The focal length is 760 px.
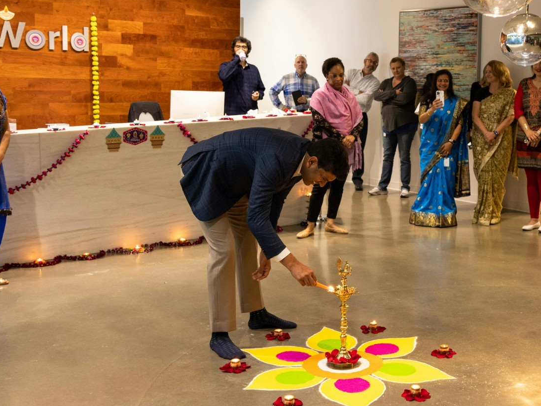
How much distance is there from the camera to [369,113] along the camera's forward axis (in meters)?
10.1

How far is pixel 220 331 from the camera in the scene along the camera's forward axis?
3985mm

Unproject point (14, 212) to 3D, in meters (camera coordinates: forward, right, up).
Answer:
(5.71, -1.90, -0.07)

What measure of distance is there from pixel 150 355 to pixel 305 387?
90cm

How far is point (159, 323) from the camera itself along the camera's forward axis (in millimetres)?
4489

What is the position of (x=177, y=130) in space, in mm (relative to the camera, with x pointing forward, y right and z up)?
(6370, -777, 606)

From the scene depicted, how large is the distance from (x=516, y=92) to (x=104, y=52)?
14.1ft

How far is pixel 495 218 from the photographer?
7405mm

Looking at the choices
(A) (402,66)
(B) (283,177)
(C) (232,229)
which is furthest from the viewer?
(A) (402,66)

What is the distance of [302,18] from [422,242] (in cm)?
554

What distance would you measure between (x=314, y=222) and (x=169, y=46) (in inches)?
124

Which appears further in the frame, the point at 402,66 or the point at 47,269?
the point at 402,66

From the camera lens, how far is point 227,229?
3910 millimetres

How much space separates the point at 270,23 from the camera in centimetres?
1197

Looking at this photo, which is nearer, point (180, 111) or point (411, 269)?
point (411, 269)

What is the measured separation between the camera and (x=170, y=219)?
645cm

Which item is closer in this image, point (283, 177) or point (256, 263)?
point (283, 177)

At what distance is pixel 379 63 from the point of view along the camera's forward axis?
9.82 metres

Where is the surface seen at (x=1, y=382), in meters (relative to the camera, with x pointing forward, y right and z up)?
(3.65, -1.28, -0.85)

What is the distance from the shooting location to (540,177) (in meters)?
7.07

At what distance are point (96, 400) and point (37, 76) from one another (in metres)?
5.09

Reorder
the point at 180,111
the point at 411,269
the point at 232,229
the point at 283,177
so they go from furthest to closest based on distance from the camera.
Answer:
the point at 180,111 → the point at 411,269 → the point at 232,229 → the point at 283,177

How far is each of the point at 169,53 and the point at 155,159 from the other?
2826 millimetres
